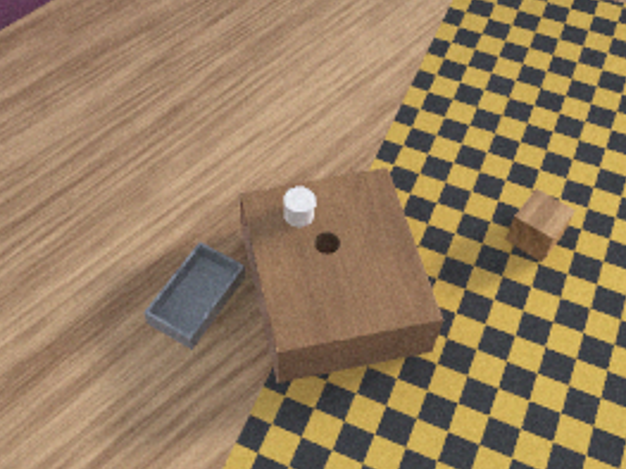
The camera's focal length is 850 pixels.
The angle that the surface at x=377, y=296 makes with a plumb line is 90 degrees.
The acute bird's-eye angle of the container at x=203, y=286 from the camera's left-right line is 60 degrees.
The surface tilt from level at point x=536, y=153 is 0 degrees.
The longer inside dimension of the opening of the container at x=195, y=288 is 6 cm.
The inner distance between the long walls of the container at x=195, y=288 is 3 cm.
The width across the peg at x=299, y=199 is 2 cm.
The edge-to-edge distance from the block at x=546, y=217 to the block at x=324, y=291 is 8 cm.
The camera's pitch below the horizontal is 57 degrees.
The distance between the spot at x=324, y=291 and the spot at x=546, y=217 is 17 cm.
